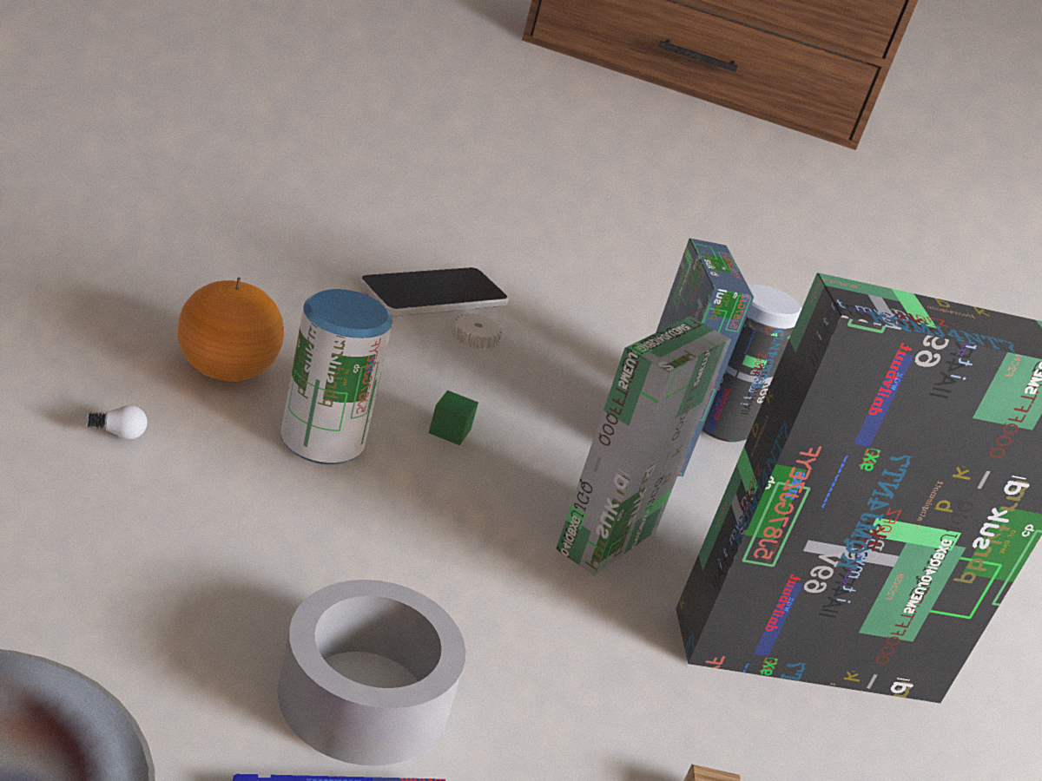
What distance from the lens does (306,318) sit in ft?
2.890

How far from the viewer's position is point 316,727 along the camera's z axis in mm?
696

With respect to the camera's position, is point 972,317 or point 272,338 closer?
point 972,317

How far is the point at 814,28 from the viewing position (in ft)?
6.360

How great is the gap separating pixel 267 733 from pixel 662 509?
0.374 metres

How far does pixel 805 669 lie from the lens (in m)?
0.853

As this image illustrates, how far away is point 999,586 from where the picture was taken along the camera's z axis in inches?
32.25

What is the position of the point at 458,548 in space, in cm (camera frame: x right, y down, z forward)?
(-4.6, 11.6, 88.9)

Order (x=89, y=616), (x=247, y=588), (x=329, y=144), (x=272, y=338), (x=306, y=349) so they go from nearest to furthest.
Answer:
(x=89, y=616)
(x=247, y=588)
(x=306, y=349)
(x=272, y=338)
(x=329, y=144)

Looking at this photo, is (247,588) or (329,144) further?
(329,144)

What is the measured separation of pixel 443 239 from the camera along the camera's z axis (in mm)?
1328

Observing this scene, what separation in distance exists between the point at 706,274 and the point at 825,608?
0.287 meters

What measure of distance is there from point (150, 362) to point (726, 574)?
497 mm

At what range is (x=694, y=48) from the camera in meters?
1.999

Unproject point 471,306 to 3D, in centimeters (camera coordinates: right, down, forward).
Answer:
(-4.9, -8.3, 120.5)

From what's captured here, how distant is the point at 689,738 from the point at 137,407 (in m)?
0.459

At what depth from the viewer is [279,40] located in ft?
5.767

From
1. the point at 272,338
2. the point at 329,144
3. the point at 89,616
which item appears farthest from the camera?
the point at 329,144

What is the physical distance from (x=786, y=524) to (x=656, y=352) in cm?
14.4

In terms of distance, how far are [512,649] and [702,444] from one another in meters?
0.355

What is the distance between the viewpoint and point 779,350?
1.062 meters

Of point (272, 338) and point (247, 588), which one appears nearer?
point (247, 588)

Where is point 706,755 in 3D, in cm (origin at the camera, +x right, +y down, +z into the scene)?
(11.8, 23.3, 77.7)
